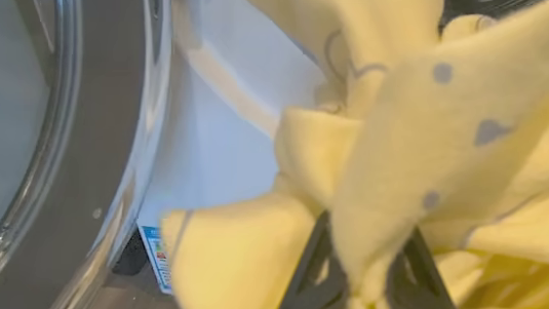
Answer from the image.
please estimate depth for the spot at pixel (485, 229)
Use cm. Leave out the unit. -> 9.1
Tell me the distance between the camera and the spot at pixel (268, 66). Use cm. Leave out the unit. -> 41.2
What's the depth of the spot at pixel (188, 79) in this frame (cm)? Leave out the unit. -> 41.8
Need the closer of the spot at pixel (506, 266) and the spot at pixel (237, 41) to the camera. -> spot at pixel (506, 266)
Find the distance between the spot at pixel (143, 293) and the camera. Use cm. Leave out the unit. -> 67.4
